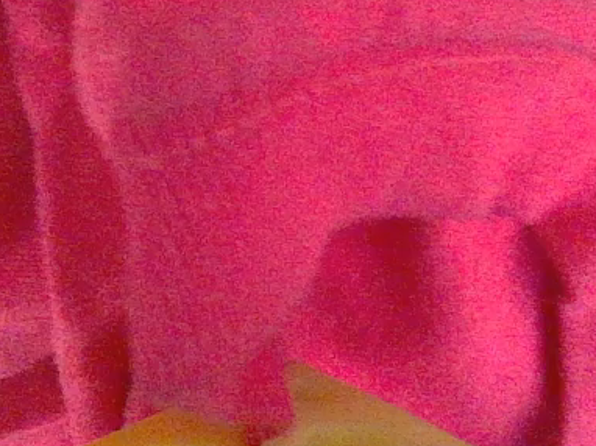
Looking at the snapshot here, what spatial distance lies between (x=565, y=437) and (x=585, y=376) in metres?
0.011

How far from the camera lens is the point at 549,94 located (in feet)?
0.312

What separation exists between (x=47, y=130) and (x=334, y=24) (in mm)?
42

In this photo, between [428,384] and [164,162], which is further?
[428,384]

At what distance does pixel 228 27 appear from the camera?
3.14 inches

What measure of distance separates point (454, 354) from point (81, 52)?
0.074 m

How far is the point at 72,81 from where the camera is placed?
0.260 ft

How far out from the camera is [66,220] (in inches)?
3.27

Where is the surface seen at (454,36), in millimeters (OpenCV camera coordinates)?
(23, -27, 89)

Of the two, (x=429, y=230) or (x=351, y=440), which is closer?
(x=351, y=440)

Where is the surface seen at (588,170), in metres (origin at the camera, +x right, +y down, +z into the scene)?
(0.047, -0.009, 0.102)

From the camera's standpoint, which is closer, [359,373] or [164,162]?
[164,162]

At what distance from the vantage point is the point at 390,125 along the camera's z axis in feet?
0.293

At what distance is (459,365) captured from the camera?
4.13 inches

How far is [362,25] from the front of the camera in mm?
85

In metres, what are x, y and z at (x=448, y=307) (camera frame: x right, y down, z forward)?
(0.024, 0.014, 0.103)

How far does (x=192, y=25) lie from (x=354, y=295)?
0.049 meters

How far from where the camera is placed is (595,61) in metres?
0.095

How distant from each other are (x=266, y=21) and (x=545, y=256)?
0.201ft

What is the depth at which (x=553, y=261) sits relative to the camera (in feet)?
0.348
